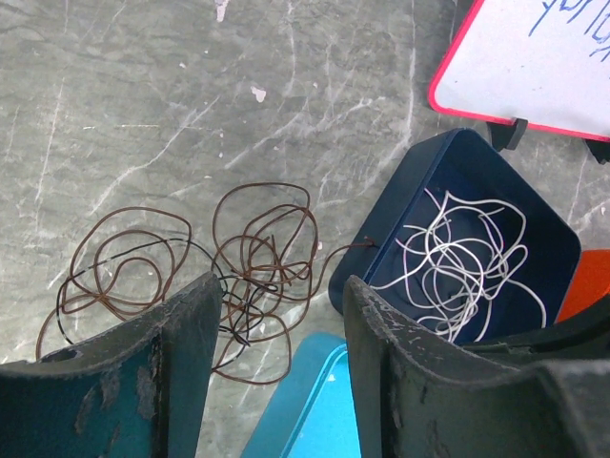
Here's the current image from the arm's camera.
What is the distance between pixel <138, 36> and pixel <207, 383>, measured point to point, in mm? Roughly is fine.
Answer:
Straight line: 278 millimeters.
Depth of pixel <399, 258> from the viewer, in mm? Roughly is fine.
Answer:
The camera is 377 millimeters from pixel <399, 258>.
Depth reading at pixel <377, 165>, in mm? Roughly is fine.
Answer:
The depth is 380 millimeters.
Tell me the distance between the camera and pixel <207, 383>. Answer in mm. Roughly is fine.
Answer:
Around 130 millimeters.
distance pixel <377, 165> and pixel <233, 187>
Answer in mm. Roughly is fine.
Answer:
Best guess: 137 millimeters.
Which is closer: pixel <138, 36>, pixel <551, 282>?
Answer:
Pixel <138, 36> is in front.
